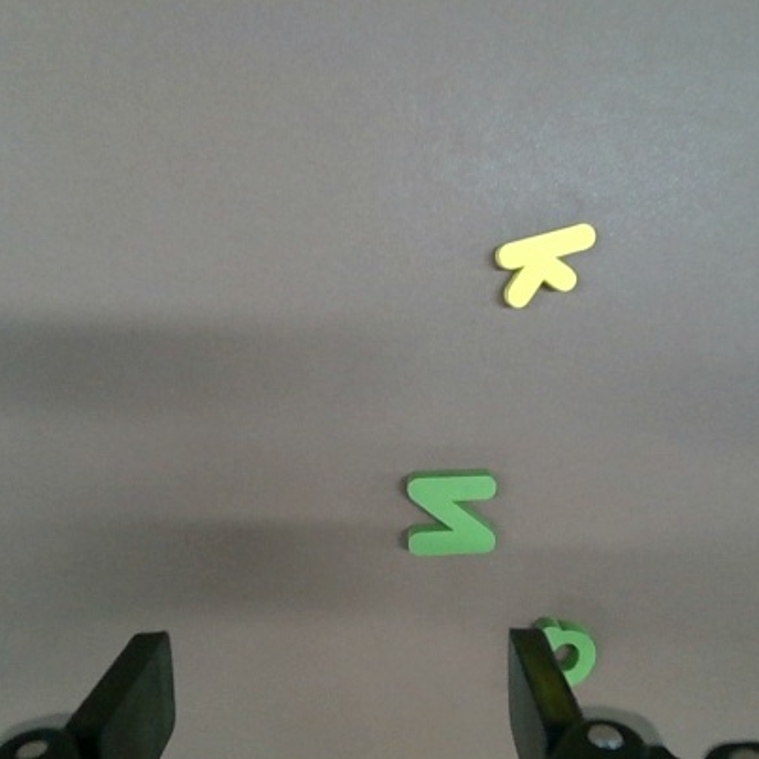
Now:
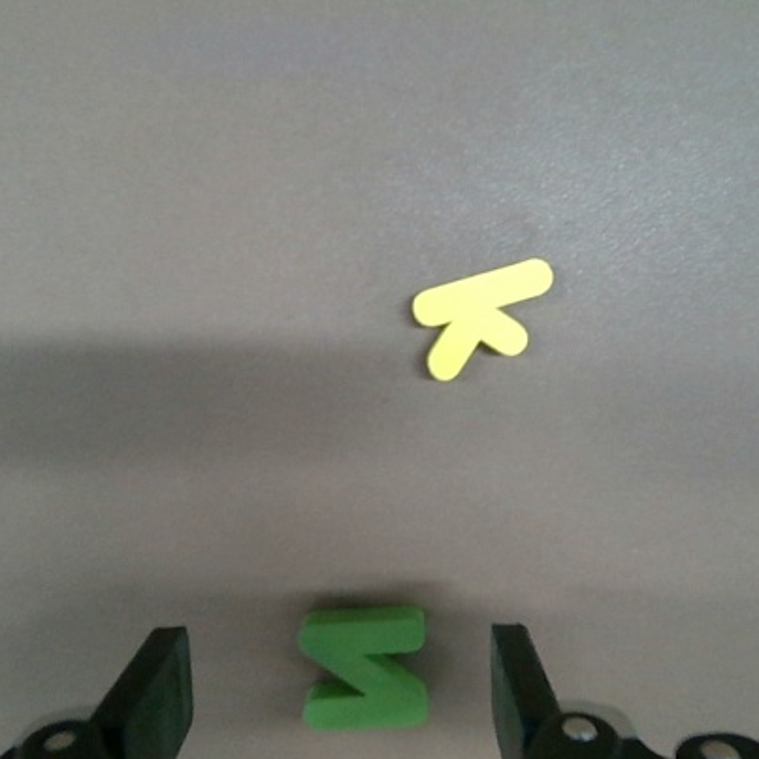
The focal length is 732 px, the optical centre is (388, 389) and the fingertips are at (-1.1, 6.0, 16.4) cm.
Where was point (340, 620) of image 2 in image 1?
[436, 475]
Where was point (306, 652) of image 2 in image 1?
[411, 497]
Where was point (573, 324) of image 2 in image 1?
[607, 271]
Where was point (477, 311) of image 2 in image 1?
[542, 259]
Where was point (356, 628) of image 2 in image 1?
[447, 480]
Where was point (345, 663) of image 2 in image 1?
[438, 506]
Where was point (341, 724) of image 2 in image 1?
[434, 549]
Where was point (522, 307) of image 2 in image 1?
[573, 258]
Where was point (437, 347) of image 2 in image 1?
[513, 284]
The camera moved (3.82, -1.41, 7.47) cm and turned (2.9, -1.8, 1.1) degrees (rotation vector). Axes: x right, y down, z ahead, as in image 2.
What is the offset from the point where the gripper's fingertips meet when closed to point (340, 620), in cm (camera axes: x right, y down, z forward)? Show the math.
Same point in image 1: (436, 475)
Lens distortion: small
With the camera's turn undone = (436, 475) rotated by (-2.9, 1.8, -1.1) degrees = (462, 512)
Parallax in x = 462 - 340 = 122 px
Pixels from centre = 462 - 388 = 74 px
Depth = (focal length * move right - pixels from centre * move ahead) / parallax = (732 * 3.82 - 74 * 7.47) / 122 = (2796.24 - 552.78) / 122 = 2243.46 / 122 = 18.4 cm
Right of the camera = (x - centre x) * depth / focal length = (340 - 388) * 18.4 / 732 = -1.2 cm
Down from the camera = (y - centre y) * depth / focal length = (620 - 389) * 18.4 / 732 = 5.8 cm
Offset = (right, down, depth) - fingertips = (-1.2, 5.8, 18.4) - (-1.1, 6.0, 16.4) = (-0.1, -0.2, 2.0) cm
Between the fingers? no
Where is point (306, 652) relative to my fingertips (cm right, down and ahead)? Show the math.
Same point in image 1: (411, 497)
Lens distortion: small
With the camera's turn undone = (411, 497) rotated by (-2.9, 1.8, -1.1) degrees = (437, 535)
Parallax in x = 437 - 306 = 131 px
Pixels from centre = 437 - 388 = 49 px
Depth = (focal length * move right - pixels from centre * move ahead) / parallax = (732 * 3.82 - 49 * 7.47) / 131 = (2796.24 - 366.03) / 131 = 2430.21 / 131 = 18.6 cm
Right of the camera = (x - centre x) * depth / focal length = (306 - 388) * 18.6 / 732 = -2.1 cm
Down from the camera = (y - centre y) * depth / focal length = (652 - 389) * 18.6 / 732 = 6.7 cm
Offset = (right, down, depth) - fingertips = (-2.1, 6.7, 18.6) - (-1.1, 6.0, 16.4) = (-1.0, 0.7, 2.2) cm
Between the fingers? no
